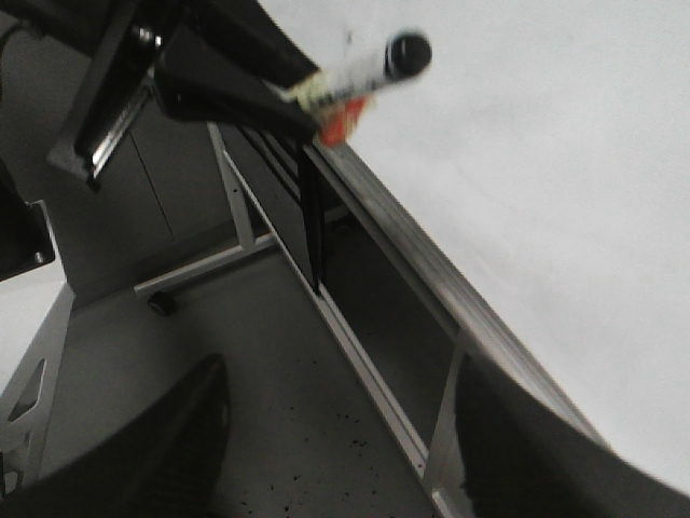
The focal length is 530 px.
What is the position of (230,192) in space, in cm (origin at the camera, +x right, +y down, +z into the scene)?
(-27.9, -12.9, 123.6)

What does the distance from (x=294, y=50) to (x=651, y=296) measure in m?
0.190

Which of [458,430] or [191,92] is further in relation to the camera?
[191,92]

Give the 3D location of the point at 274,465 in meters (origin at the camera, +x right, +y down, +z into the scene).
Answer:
(-0.152, 0.442, 1.077)

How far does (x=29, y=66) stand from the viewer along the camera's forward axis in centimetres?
89.8

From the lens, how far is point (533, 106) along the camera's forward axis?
0.288m

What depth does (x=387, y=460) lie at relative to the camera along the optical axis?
1.049 metres

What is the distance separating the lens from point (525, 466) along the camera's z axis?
8.2cm

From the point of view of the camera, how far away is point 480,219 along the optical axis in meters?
0.298

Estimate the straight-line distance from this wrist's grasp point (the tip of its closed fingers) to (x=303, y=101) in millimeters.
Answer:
145

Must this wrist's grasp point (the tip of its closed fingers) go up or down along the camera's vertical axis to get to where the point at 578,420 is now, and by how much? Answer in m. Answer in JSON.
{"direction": "down", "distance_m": 0.049}

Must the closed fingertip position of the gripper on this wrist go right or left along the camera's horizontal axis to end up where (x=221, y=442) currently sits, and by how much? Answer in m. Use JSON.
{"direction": "left", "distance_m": 0.026}

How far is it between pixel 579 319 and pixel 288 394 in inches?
39.37

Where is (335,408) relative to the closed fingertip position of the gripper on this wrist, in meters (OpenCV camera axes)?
(-0.030, 0.313, 1.019)

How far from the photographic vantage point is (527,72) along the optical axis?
0.293 m

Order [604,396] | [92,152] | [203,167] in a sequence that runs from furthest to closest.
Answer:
[203,167]
[604,396]
[92,152]

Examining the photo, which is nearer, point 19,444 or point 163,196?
point 19,444

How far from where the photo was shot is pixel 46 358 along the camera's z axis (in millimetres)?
453

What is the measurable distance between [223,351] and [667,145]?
45.79 inches

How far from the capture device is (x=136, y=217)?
4.105 ft

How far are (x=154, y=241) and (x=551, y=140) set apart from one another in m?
1.199

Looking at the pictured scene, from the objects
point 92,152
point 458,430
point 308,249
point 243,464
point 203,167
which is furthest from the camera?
point 203,167

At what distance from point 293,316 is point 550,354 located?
3.538 ft

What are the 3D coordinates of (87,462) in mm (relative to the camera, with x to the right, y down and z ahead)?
(-36, 29, 73)

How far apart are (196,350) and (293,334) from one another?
23.9 cm

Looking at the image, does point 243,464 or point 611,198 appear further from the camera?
point 243,464

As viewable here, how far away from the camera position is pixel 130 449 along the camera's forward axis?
76 millimetres
